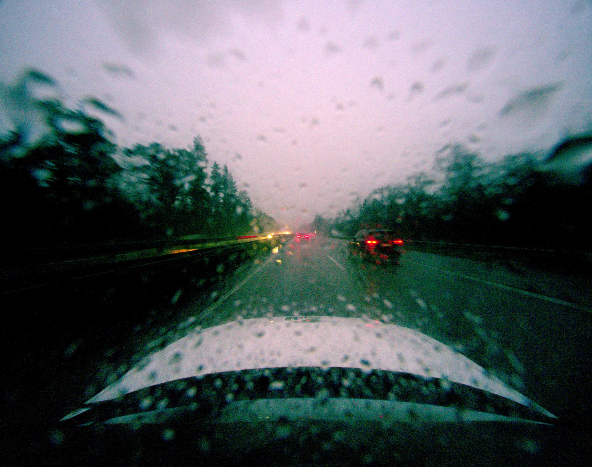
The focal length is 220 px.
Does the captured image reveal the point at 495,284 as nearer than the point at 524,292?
No

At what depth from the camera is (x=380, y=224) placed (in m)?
9.28

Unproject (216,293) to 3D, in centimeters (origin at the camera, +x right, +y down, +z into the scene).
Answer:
(-221, 159, 584)

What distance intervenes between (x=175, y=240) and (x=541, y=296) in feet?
31.6

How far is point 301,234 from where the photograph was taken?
97.7 ft

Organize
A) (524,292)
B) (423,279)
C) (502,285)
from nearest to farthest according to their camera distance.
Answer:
1. (524,292)
2. (502,285)
3. (423,279)

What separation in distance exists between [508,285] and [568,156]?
17869 millimetres

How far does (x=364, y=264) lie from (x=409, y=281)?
184 centimetres

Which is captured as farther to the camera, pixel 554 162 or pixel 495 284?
pixel 554 162

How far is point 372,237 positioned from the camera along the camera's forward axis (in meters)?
9.32

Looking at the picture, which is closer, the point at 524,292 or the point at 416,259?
the point at 524,292

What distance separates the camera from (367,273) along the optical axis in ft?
30.2

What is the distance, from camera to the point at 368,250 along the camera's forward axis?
30.9ft

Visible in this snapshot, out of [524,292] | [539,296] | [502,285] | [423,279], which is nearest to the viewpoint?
[539,296]

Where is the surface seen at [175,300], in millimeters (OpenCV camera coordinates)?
(-2716, 1476, 4846)

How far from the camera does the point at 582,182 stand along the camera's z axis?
616 inches

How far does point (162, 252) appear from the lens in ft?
21.7

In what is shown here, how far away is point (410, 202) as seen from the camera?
29.9ft

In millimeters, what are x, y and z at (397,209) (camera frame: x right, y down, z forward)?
(4051, -916, 9249)

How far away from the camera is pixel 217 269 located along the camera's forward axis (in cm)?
778

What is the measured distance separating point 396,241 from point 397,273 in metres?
1.31

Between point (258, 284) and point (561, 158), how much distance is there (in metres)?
23.5

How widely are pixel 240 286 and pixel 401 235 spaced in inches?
264
